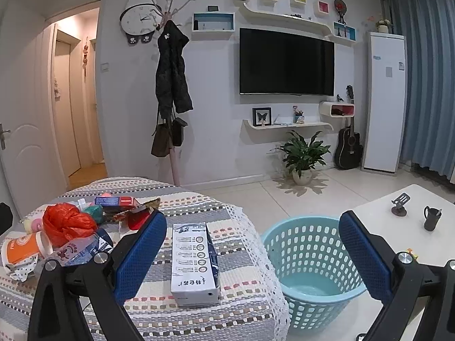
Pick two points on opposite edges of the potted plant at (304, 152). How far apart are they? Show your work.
Actual span ~ 42.4 cm
Edge pixels: (286, 165), (322, 141)
Span in the image = sqrt((322 - 286)**2 + (165 - 141)**2) = 43 px
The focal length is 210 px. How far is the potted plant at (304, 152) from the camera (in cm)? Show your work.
Distance from the camera = focal length * actual span / span in the image = 210 * 42.4 / 43 = 207.1 cm
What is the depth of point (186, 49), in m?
1.59
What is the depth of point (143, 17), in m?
1.33
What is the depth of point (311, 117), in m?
2.21
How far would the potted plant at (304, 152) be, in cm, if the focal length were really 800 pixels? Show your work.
Distance from the camera = focal length * actual span / span in the image = 800 * 42.4 / 43 = 788.8 cm
